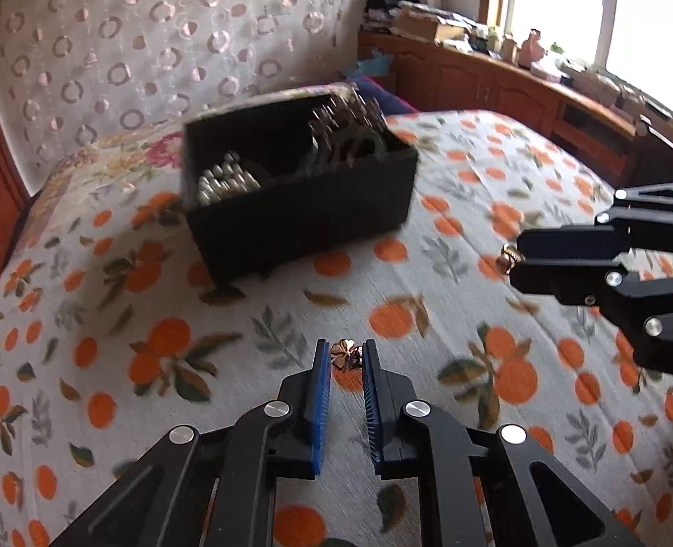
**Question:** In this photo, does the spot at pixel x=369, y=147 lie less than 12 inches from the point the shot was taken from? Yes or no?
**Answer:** yes

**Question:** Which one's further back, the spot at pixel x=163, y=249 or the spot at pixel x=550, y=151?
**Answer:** spot at pixel x=550, y=151

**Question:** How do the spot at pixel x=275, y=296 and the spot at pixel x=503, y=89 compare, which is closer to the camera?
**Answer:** spot at pixel x=275, y=296

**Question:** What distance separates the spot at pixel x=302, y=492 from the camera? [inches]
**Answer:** 4.0

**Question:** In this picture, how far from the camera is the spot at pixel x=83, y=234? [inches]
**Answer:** 8.1

